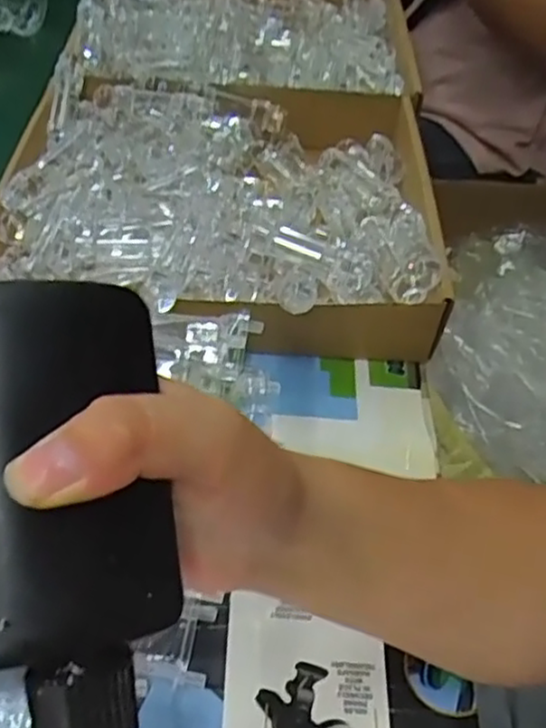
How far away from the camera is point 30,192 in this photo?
1.628 ft

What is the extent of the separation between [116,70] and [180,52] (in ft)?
0.201

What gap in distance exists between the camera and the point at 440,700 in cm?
33.6

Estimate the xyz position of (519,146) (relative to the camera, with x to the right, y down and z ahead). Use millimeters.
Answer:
(282, -249, 856)

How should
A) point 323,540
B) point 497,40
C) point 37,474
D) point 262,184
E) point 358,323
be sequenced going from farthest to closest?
point 497,40 → point 262,184 → point 358,323 → point 323,540 → point 37,474

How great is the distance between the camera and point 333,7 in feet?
2.641

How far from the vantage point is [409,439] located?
0.441 m

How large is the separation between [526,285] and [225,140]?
15.58 inches

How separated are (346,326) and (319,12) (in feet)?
1.651

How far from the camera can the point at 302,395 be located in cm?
46.3

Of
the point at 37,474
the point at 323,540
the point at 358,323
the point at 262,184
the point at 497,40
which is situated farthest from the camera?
the point at 497,40

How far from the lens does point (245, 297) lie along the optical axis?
47.7 centimetres

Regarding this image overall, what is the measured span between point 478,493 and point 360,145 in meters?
0.397

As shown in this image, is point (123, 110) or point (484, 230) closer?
point (123, 110)

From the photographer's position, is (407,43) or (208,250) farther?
(407,43)

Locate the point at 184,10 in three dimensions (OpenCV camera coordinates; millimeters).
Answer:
(-89, -354, 736)

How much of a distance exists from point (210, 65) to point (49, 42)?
30.4 centimetres

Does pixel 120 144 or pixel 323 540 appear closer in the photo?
pixel 323 540

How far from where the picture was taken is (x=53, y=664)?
15.9cm

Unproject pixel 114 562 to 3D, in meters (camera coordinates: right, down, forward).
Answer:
(-0.038, 0.047, 0.166)

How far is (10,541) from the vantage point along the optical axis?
15.9cm

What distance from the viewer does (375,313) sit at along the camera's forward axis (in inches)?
17.68

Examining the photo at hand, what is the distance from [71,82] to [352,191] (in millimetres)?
254
